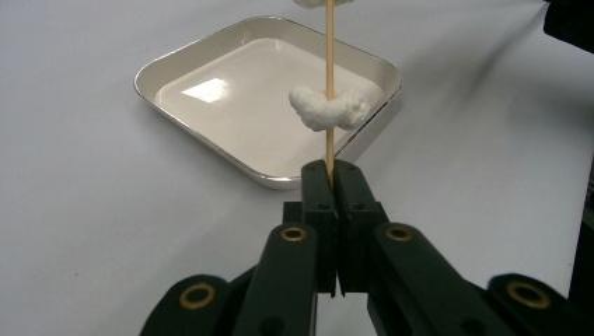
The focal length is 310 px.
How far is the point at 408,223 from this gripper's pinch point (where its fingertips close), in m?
0.077

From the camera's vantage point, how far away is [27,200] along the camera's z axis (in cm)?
15.8

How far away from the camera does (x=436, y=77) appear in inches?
10.39

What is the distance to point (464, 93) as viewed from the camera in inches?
9.88

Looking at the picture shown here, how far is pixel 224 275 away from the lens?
0.462 ft

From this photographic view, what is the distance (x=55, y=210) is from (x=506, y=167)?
0.267m

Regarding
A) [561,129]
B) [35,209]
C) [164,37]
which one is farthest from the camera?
[164,37]

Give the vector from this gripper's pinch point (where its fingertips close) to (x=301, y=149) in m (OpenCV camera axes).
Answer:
(-0.007, -0.020, 0.080)

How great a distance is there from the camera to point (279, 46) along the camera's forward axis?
274 mm

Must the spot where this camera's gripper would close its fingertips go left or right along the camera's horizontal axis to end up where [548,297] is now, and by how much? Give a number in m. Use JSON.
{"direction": "right", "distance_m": 0.035}

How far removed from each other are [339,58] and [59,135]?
210 millimetres

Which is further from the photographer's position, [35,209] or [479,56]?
[479,56]

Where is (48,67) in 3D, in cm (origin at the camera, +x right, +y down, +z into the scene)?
(-19.3, -7.8, 23.3)

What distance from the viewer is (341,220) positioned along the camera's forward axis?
7.9cm

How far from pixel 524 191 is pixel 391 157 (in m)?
0.083

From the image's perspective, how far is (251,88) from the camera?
0.231m

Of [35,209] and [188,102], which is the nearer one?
[35,209]

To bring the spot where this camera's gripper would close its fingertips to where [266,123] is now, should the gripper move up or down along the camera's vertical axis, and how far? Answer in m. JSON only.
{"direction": "up", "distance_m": 0.038}

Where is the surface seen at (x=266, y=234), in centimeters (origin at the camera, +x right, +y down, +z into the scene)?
(-1.6, 3.4, 15.6)

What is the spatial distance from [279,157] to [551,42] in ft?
1.104

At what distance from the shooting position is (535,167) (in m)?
0.201

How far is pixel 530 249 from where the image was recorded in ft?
0.527

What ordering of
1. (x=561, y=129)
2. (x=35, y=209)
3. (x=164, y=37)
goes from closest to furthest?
1. (x=35, y=209)
2. (x=561, y=129)
3. (x=164, y=37)

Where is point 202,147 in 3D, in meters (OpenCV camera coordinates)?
(-0.060, -0.013, 0.192)

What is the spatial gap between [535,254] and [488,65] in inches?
7.75

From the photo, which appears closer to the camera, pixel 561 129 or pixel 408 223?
pixel 408 223

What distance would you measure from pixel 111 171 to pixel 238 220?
0.082 metres
